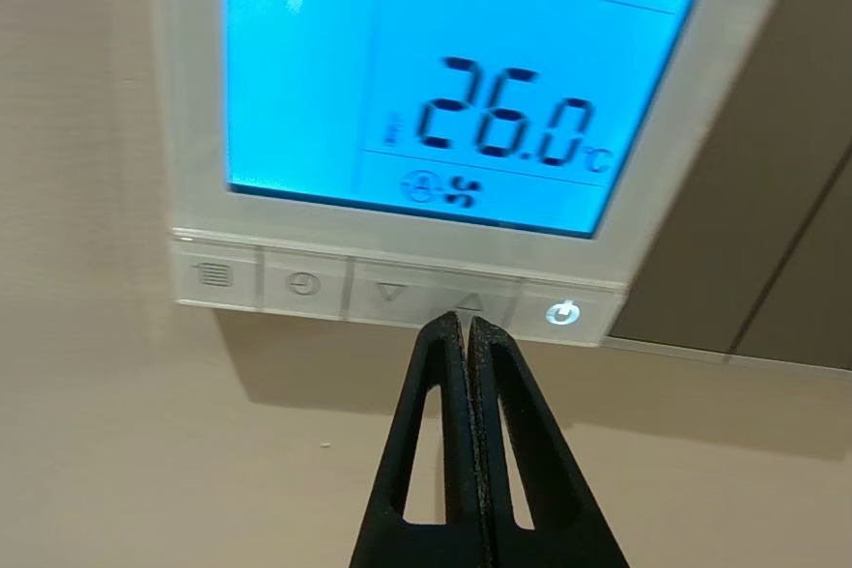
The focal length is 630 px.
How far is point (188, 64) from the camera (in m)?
0.09
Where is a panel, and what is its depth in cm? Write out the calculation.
Pixel: (192, 145)
Opposite edges: (173, 173), (685, 173)
Size in the image = 685 - 173 = 512 px
Real size ≈ 8.4 cm
Depth = focal length * real size / size in the image = 630 * 8.4 / 512 = 10.3 cm
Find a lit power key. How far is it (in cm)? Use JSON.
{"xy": [563, 313], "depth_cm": 12.3}
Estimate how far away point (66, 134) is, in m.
0.11
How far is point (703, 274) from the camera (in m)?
0.12
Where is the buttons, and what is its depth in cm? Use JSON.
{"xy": [303, 285], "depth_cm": 11.6}
